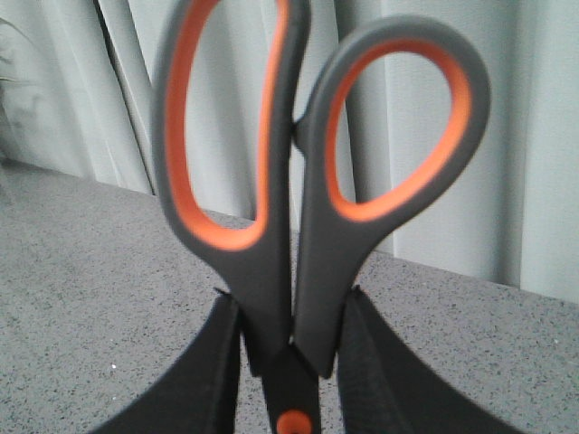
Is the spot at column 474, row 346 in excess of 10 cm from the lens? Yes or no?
Yes.
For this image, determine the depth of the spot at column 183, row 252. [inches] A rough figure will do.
~20 in.
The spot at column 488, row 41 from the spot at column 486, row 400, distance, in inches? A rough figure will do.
~10 in.
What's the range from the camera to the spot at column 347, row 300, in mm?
~105 mm.
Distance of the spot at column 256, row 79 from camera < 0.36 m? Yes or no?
No.
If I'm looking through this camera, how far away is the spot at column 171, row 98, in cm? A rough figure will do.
~11 cm.
